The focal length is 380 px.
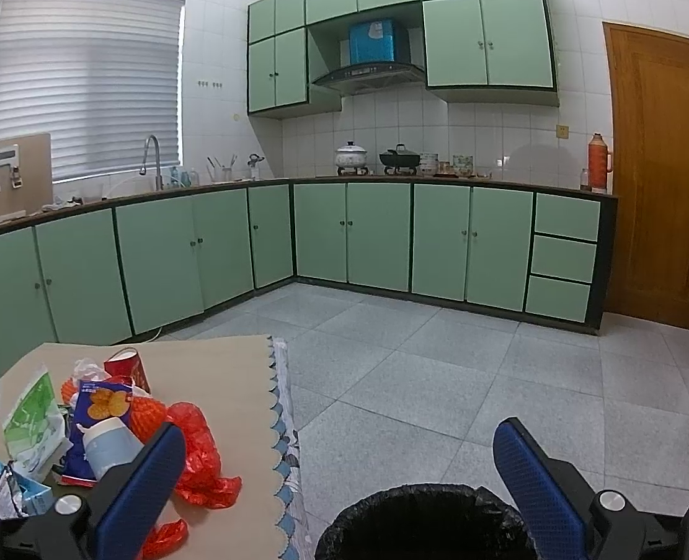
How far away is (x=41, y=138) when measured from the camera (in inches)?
54.20

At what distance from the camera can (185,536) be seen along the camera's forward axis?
0.262 metres

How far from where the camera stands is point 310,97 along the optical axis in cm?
263.3

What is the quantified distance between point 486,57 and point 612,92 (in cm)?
92.7

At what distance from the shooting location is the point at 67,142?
175.5 centimetres

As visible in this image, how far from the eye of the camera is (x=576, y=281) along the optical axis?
1.816 m

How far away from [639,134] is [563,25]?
35.46 inches

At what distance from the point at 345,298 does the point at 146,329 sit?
4.201 ft

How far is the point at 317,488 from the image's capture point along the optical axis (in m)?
0.937

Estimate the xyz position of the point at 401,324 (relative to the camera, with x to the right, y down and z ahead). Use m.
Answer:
(0.314, 0.244, 2.077)

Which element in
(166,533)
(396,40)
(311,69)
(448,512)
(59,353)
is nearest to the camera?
(166,533)

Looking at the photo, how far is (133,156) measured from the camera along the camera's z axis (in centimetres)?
217.5

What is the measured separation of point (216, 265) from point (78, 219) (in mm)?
931

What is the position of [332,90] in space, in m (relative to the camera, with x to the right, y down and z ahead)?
(-0.091, -1.523, 2.789)

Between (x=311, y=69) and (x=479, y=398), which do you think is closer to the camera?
(x=479, y=398)

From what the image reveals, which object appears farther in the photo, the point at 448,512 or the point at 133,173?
the point at 133,173

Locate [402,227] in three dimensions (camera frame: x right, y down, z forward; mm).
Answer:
(360, -325, 2340)

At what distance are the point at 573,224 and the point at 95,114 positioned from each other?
288.7 cm

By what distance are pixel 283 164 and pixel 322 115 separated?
59.8cm

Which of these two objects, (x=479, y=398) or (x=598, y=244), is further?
(x=598, y=244)

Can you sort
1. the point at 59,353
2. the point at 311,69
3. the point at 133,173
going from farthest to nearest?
the point at 311,69 → the point at 133,173 → the point at 59,353

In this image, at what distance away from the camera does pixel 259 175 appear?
125.23 inches

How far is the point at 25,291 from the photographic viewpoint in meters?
1.273
